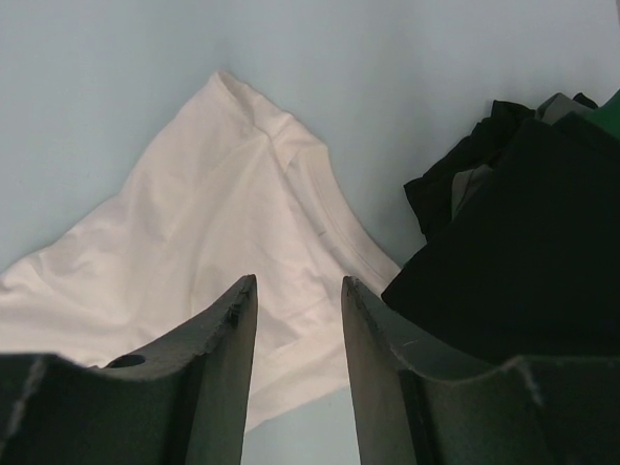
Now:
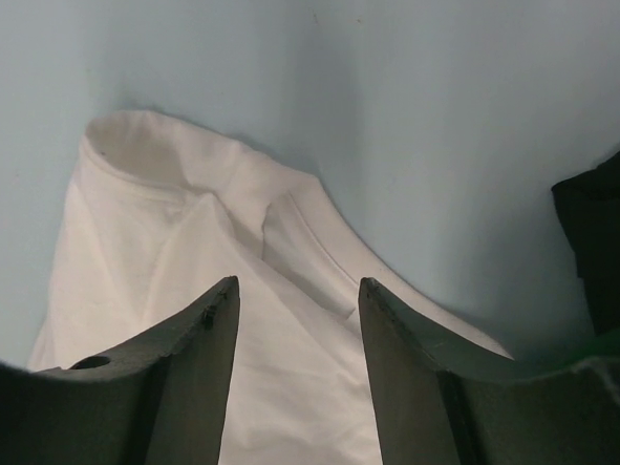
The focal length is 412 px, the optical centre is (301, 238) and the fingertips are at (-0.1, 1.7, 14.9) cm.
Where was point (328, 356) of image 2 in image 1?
[306, 251]
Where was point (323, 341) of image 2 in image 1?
[306, 240]
